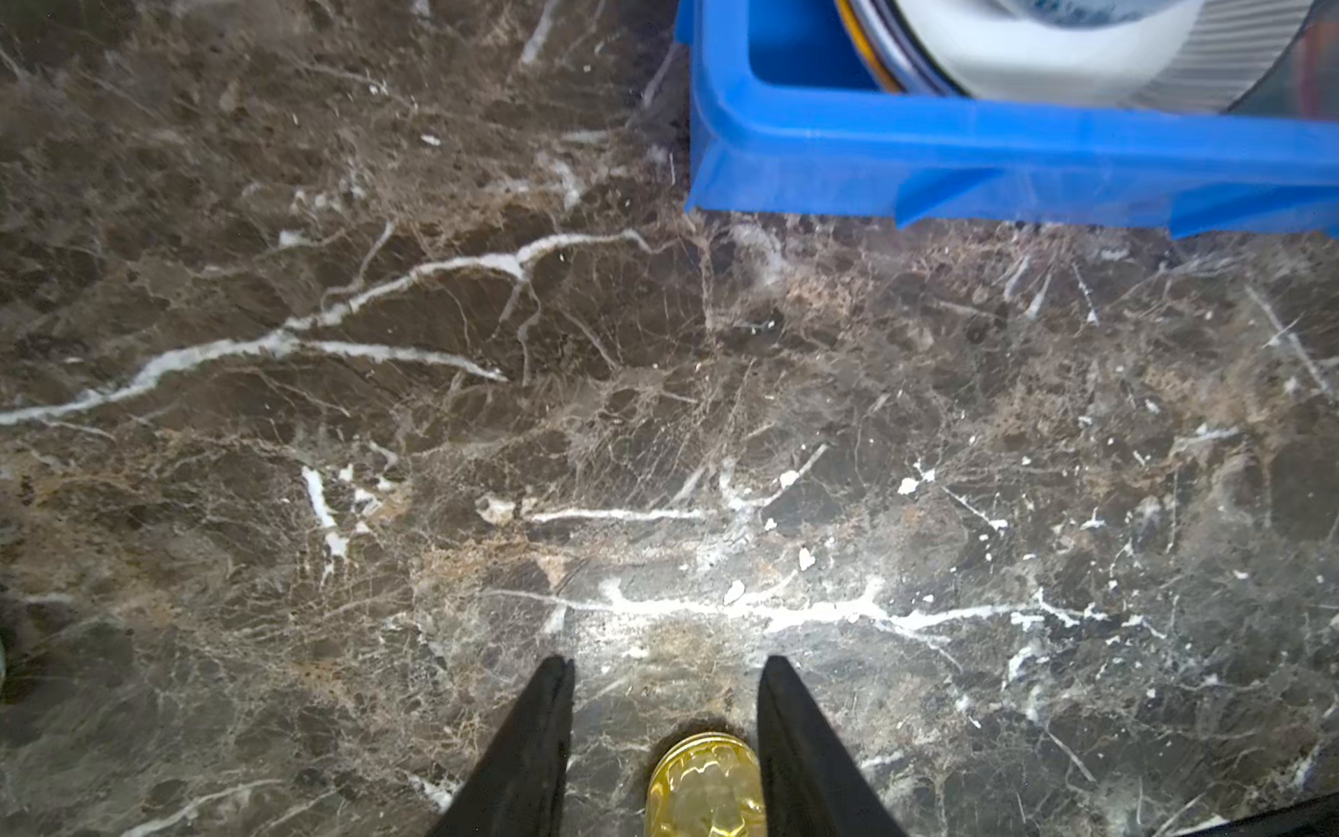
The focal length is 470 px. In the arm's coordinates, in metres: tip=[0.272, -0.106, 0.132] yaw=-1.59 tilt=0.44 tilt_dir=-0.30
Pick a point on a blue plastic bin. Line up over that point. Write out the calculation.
Blue plastic bin: at (802, 141)
Spot straight below the gripper: (623, 521)
Error right in the picture ≈ 0.043 m
Error up in the picture ≈ 0.117 m
Picture right, in the arm's axes = (cos(yaw), sin(yaw)) = (cos(-1.59), sin(-1.59)) = (-0.019, -1.000)
Picture up, in the arm's axes = (-sin(yaw), cos(yaw)) = (1.000, -0.019)
Move = error right × picture right + error up × picture up = 0.043 × (-0.019, -1.000) + 0.117 × (1.000, -0.019) = (0.116, -0.045) m
New position = tip + move = (0.272, -0.106) + (0.116, -0.045) = (0.388, -0.151) m
Distance to move = √(0.116² + (-0.045)²) = 0.124 m
Lined up before moving (within 0.02 m)? 0.124 ≥ 0.02, so no
